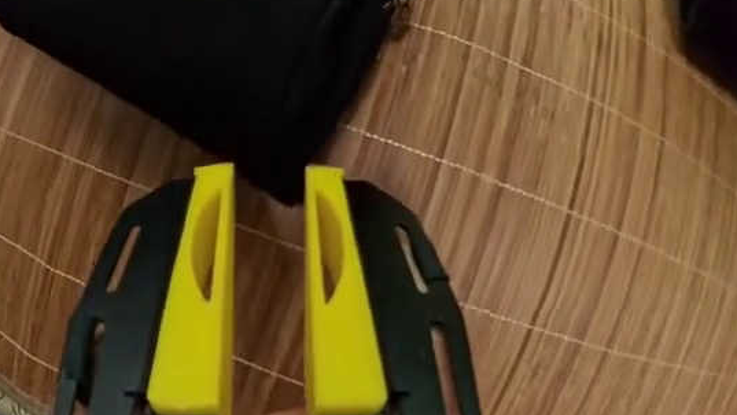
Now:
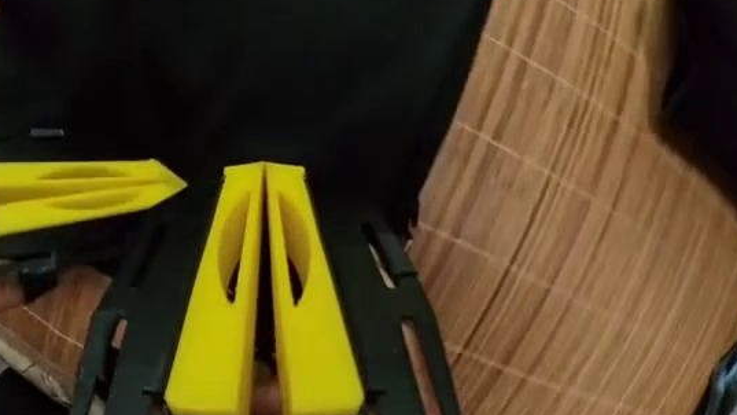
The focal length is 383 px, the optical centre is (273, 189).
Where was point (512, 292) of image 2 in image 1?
[577, 243]
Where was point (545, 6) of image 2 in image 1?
out of view
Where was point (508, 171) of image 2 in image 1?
[547, 99]
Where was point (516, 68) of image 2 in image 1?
out of view
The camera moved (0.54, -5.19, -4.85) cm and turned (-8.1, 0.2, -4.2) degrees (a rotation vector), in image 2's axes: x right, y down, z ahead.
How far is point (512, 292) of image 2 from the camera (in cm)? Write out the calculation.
In image 1: (577, 243)
Lens distortion: too large to triangulate
Depth ≈ 22.6 cm
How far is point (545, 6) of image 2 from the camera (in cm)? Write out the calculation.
In image 1: out of view, so can't triangulate
Depth ≈ 20.5 cm
